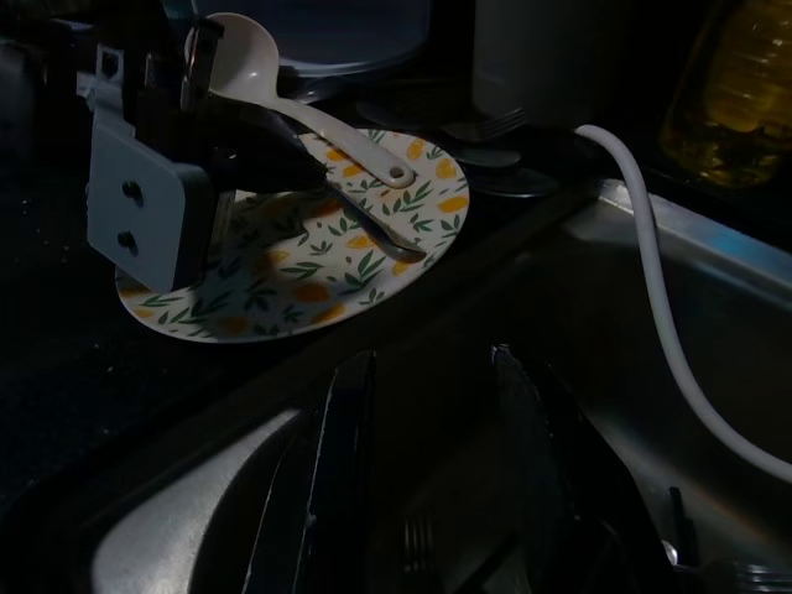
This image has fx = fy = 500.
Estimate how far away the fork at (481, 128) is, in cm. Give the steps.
Real size ≈ 5.6 cm
Endpoints: (452, 135), (524, 120)
Size in pixels = √((524 − 452)² + (135 − 120)²) = 74 px
Distance = focal length × real size ÷ size in pixels = 500 × 5.6 ÷ 74 = 37.8 cm
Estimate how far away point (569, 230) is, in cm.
34.9
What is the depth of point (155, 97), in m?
0.17
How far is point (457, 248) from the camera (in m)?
0.30
